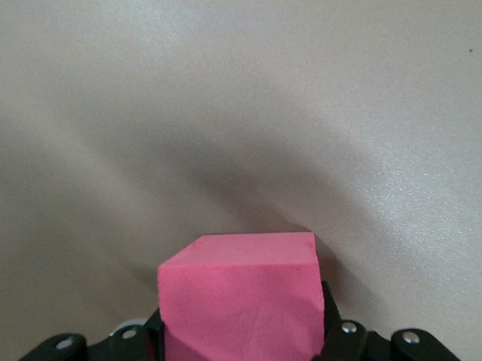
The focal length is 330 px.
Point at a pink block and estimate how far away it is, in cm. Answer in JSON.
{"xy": [241, 296], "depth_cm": 11.5}
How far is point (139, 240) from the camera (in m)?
0.184
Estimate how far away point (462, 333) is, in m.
0.159
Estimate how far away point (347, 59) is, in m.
0.167
